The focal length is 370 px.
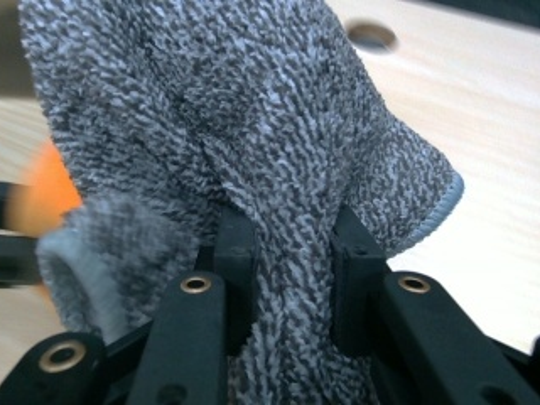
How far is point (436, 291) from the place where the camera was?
0.071 m

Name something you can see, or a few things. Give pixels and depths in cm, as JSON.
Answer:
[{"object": "grey cloth", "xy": [232, 108], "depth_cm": 8.5}]

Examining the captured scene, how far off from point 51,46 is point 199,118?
0.118 feet

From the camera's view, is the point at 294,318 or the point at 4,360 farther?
the point at 4,360

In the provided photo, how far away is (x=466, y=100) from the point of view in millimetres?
313

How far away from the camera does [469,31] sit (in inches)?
14.70

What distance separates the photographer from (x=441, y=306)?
66 mm

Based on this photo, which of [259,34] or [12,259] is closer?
[259,34]

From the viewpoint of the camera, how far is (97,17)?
0.253ft

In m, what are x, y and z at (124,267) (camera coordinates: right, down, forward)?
(-0.034, 0.015, 0.084)

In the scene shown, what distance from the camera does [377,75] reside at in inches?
12.66

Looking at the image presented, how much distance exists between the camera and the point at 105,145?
0.279 feet

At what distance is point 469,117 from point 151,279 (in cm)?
29.9

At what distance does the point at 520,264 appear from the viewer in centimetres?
23.2

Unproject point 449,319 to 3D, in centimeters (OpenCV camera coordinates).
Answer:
(3.0, 2.0, 6.2)

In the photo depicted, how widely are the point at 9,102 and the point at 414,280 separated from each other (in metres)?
0.311

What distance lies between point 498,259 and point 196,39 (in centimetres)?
22.9

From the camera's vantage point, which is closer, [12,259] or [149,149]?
[149,149]
